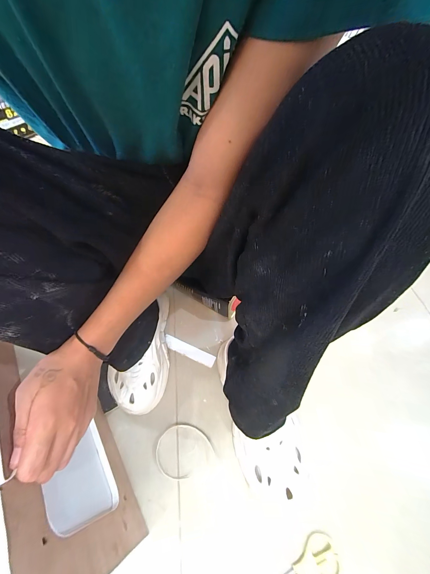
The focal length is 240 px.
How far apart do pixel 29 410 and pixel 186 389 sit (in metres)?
0.285

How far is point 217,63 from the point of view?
0.153 metres

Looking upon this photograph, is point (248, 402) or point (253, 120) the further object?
point (248, 402)

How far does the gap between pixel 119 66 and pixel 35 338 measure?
0.787 feet

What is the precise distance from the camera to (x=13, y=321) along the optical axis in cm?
19.8

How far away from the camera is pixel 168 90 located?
169mm

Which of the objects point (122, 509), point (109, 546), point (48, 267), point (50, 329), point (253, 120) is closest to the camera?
point (253, 120)

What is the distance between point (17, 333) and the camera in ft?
0.692

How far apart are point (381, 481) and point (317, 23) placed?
2.032 feet

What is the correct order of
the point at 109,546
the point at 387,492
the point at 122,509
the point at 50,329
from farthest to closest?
1. the point at 387,492
2. the point at 122,509
3. the point at 109,546
4. the point at 50,329

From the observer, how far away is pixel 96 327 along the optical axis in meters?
0.264

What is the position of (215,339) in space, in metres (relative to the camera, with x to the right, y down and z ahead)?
(0.001, 0.117, 0.528)

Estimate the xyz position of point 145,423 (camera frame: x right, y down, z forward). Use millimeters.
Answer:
(-127, 251, 437)

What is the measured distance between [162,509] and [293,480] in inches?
8.13

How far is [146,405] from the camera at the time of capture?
1.407 ft

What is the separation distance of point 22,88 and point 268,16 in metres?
0.196

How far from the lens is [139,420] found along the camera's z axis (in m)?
0.440

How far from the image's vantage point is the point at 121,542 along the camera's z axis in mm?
291

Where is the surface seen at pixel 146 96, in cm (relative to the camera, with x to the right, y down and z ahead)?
(-5.1, -14.1, 17.6)

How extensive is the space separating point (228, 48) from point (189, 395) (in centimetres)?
48.1

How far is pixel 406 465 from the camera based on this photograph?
1.366ft

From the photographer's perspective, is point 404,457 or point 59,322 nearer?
point 59,322

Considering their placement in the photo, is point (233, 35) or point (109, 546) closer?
point (233, 35)
